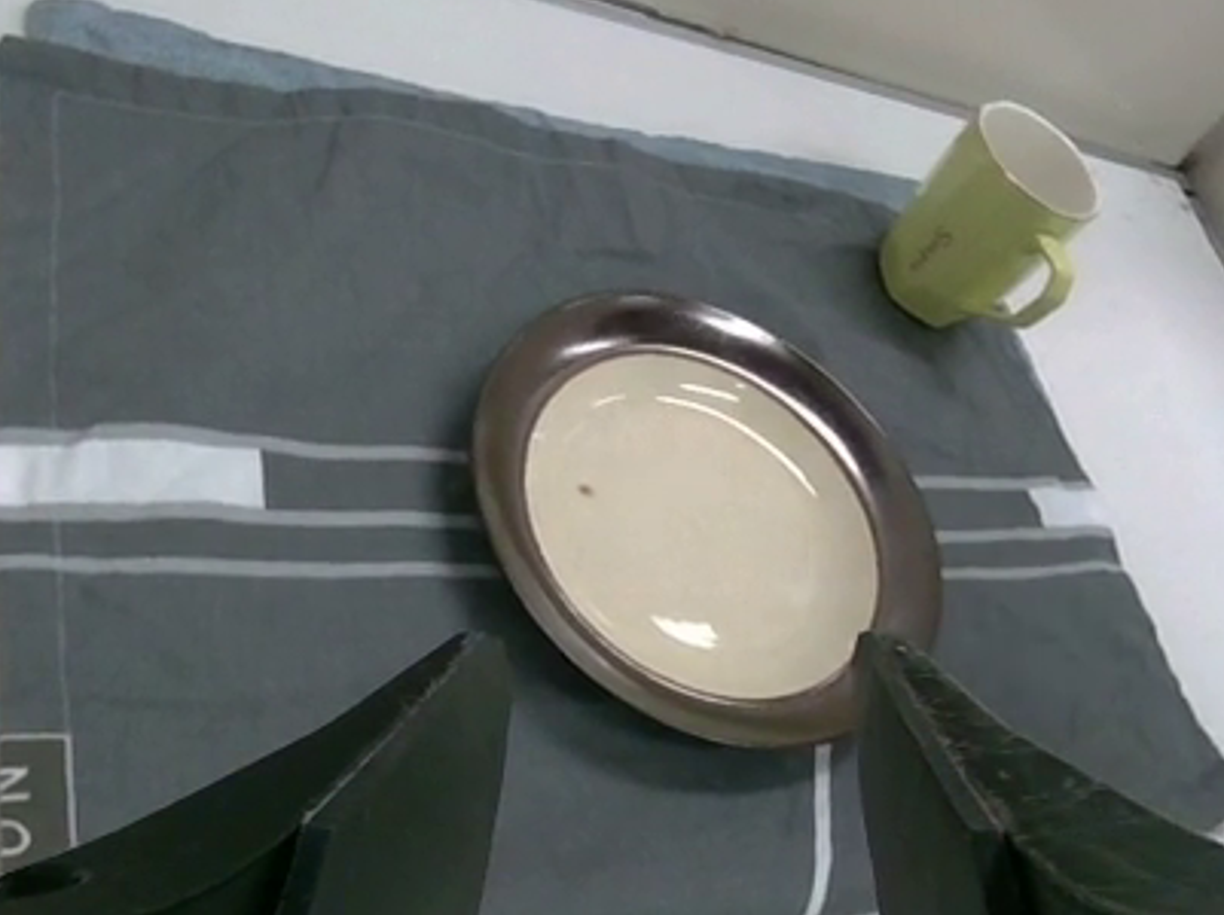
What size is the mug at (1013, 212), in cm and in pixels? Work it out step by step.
Physical size ≈ 12.1 cm
Edges: (936, 324), (1065, 139)
Size in pixels = √((1065 - 936)² + (324 - 139)²) = 226 px
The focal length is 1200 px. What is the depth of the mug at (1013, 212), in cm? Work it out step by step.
Depth = focal length · physical size / size in pixels = 1200 · 12.1 / 226 = 64.2 cm
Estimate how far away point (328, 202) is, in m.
0.513
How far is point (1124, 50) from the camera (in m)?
0.892
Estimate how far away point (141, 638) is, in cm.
38.6
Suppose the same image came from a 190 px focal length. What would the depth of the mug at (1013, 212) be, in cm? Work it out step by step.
Depth = focal length · physical size / size in pixels = 190 · 12.1 / 226 = 10.2 cm
